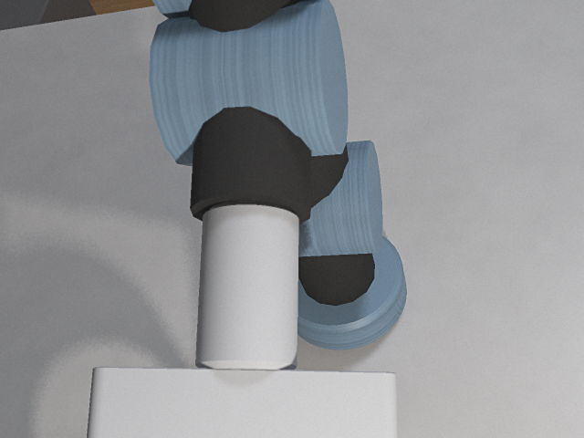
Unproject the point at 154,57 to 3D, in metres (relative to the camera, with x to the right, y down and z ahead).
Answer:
(-0.067, -0.078, 0.370)

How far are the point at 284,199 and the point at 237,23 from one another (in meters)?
0.088

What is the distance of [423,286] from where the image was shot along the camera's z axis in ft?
2.027

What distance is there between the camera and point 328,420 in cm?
33.3

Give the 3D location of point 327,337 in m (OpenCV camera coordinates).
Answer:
(0.027, 0.090, 0.581)

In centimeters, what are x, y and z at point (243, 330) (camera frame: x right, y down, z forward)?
(-2.2, 4.9, 33.5)

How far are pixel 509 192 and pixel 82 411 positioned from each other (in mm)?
403

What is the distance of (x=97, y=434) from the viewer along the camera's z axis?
0.328 meters

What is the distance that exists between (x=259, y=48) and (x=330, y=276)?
23.6 cm

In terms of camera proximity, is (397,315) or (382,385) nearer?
(382,385)

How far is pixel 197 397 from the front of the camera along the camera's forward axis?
33.4 cm

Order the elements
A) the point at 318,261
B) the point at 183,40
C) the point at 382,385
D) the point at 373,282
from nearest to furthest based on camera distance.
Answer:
the point at 382,385 < the point at 183,40 < the point at 318,261 < the point at 373,282

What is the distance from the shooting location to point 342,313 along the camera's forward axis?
0.578 metres

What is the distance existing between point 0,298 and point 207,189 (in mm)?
435

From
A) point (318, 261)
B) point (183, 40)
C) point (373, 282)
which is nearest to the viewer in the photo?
point (183, 40)

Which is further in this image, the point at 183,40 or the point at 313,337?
the point at 313,337

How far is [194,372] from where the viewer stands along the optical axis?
33.7cm

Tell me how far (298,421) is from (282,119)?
139 millimetres

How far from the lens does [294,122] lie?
0.362m

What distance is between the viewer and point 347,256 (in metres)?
0.542

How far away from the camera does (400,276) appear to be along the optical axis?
1.933ft

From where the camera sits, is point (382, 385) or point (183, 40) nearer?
point (382, 385)

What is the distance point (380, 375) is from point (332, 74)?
149 millimetres
